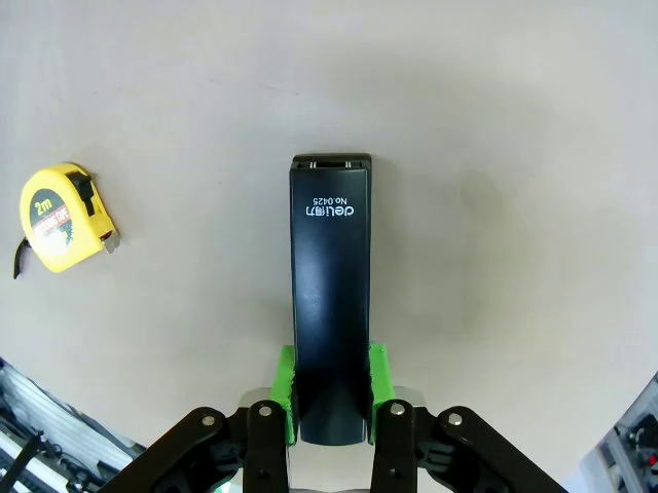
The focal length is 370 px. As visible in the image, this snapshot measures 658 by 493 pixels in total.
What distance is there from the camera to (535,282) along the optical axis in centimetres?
16.5

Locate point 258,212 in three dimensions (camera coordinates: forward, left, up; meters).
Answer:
(0.169, 0.032, 0.020)

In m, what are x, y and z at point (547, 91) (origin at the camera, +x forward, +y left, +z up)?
(0.131, -0.094, 0.070)

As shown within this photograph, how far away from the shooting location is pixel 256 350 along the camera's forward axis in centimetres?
20.1

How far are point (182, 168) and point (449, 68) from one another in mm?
128

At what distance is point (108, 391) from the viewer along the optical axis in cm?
24.3

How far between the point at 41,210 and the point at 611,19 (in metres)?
0.305

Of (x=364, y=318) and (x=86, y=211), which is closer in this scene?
(x=364, y=318)

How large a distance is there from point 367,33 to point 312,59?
0.025m

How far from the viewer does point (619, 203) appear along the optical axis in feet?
0.469

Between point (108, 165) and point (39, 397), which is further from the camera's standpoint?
point (39, 397)

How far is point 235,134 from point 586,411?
10.67 inches

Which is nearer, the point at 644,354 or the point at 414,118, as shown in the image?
the point at 414,118

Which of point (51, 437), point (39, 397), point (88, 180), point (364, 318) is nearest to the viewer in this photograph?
point (364, 318)

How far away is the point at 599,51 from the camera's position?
118 millimetres

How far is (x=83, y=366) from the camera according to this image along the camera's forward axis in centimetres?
23.6

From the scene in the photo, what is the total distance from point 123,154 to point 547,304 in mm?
230

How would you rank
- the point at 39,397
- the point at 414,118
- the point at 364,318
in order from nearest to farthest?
the point at 364,318 → the point at 414,118 → the point at 39,397

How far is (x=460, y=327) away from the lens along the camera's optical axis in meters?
0.179

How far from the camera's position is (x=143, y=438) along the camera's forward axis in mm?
260

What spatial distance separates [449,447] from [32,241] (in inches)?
9.08

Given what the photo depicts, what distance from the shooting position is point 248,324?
0.639 feet

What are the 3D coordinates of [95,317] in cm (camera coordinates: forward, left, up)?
(21.3, 15.6, -4.2)
